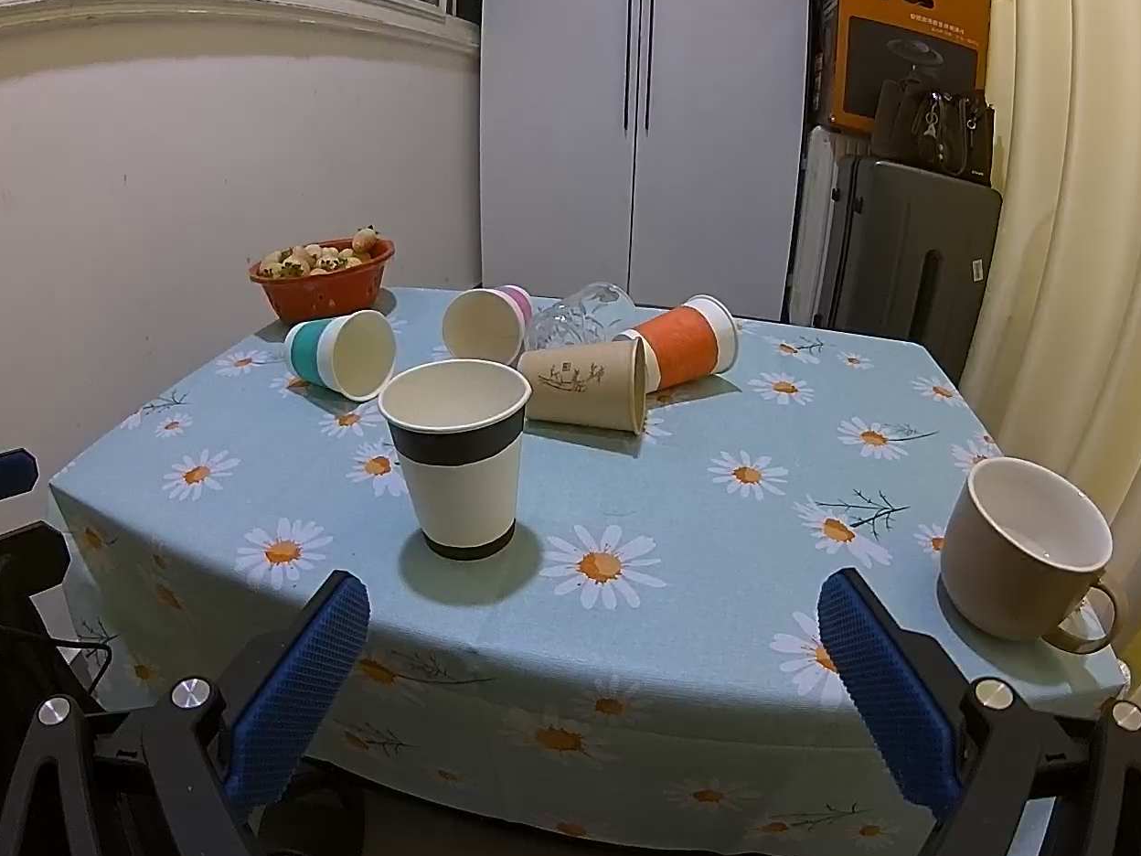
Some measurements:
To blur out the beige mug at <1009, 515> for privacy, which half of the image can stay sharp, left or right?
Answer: left
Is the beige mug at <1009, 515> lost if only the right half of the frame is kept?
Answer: no
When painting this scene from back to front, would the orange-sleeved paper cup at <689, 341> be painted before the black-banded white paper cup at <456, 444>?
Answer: yes
